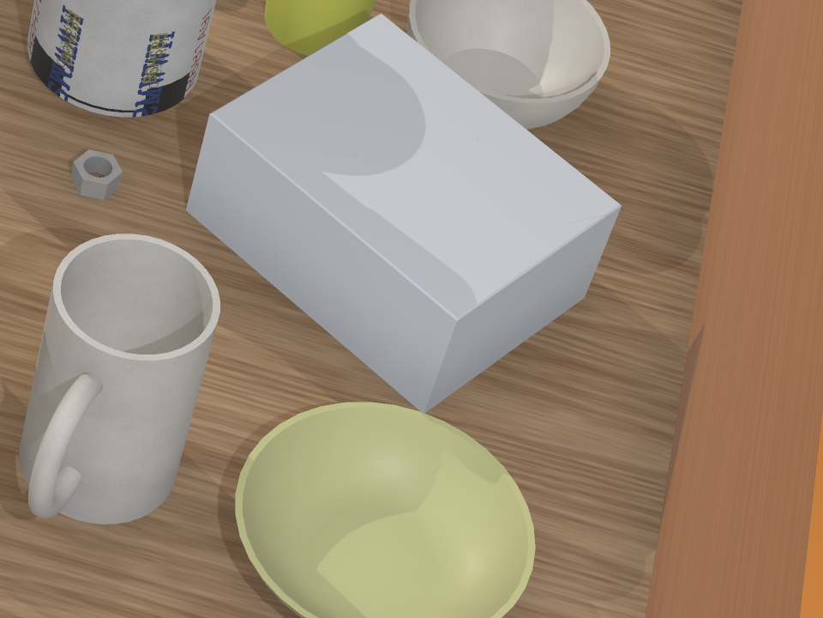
**Of the mug at pixel [111, 394] and the nut at pixel [98, 166], which has the smaller depth? Reply in plain English.**
The mug, it seems.

**depth of pixel [201, 390]
Reply in plain English.**
The depth is 4.1ft.

**Find the depth of pixel [87, 489]. Reply in plain English.**
3.8ft or so.

